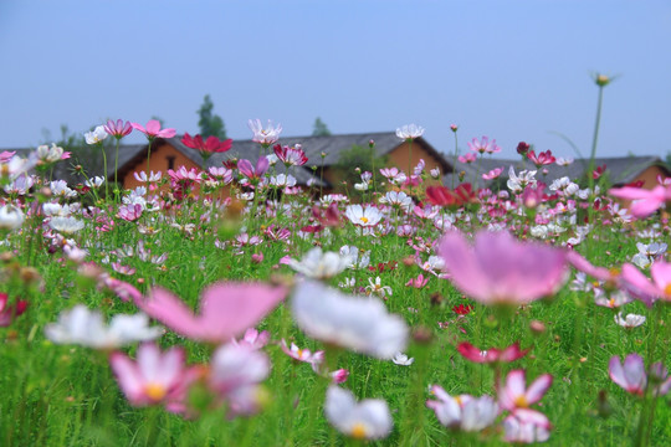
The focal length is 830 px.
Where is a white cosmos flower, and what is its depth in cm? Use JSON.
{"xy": [98, 330], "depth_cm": 46.0}
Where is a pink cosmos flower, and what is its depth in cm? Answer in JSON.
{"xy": [215, 309], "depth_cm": 45.4}
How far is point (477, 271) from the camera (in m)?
0.459
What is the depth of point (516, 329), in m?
0.557
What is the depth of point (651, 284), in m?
0.471
